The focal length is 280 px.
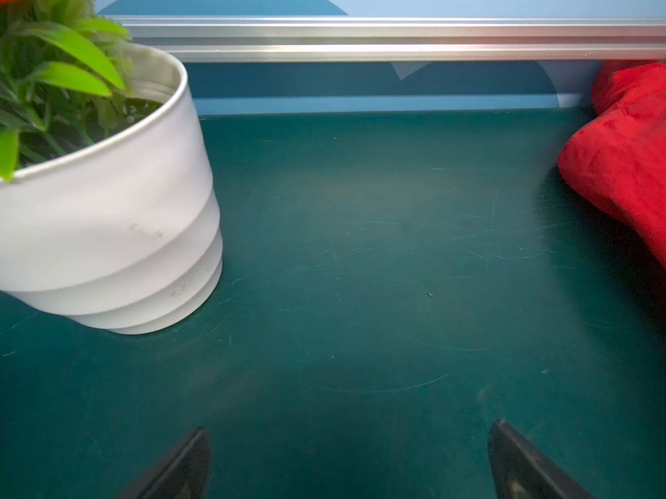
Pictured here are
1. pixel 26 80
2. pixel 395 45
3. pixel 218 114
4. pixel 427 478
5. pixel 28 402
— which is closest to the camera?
pixel 26 80

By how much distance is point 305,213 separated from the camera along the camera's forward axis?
0.807 ft

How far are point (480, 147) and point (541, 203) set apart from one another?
0.307 feet

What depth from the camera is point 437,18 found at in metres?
0.296

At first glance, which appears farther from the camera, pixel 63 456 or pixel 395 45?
pixel 395 45

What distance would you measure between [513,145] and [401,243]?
211mm

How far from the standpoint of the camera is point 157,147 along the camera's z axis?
11.8 cm

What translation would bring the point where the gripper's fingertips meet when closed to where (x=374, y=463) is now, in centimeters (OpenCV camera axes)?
(1.7, 4.0, 4.0)

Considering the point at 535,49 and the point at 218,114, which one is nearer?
the point at 535,49

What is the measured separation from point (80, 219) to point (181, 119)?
54 millimetres

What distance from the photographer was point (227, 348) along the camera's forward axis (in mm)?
168

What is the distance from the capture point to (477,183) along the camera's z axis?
277 mm

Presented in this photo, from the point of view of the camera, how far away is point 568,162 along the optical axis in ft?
0.848

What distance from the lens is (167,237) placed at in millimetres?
138

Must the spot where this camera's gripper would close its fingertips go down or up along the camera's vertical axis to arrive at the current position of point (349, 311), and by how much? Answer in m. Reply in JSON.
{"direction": "up", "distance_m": 0.020}

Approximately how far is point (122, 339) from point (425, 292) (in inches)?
7.75

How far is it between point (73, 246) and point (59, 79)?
5.2cm

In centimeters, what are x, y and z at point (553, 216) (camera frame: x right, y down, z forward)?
(19.9, -2.7, 24.7)

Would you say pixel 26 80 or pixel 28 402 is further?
pixel 28 402

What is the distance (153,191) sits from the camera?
0.123m

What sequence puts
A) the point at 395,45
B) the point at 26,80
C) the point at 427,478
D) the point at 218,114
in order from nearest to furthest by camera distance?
the point at 26,80, the point at 427,478, the point at 395,45, the point at 218,114

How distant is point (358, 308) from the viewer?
7.33 inches

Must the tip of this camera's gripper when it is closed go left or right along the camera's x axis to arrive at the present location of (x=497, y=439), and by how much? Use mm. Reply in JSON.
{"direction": "right", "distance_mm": 51}

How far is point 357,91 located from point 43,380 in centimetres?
37.3

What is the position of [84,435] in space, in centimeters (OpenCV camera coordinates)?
(-12.6, 8.8, 13.9)

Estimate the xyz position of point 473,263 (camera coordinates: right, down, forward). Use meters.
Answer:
(0.109, 0.011, 0.212)

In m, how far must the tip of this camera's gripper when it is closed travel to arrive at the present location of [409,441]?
0.068
